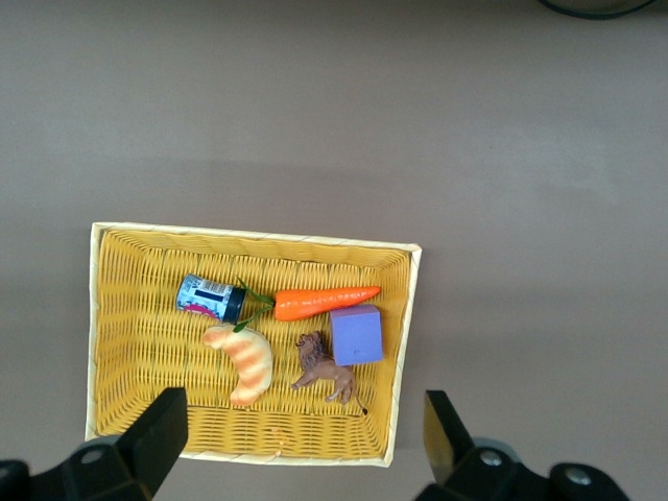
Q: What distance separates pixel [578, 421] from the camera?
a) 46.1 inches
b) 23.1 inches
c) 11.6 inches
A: b
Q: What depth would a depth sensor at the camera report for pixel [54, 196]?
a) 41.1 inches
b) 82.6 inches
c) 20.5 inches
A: c
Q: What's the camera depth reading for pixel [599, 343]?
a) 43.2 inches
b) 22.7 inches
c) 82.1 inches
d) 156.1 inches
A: b
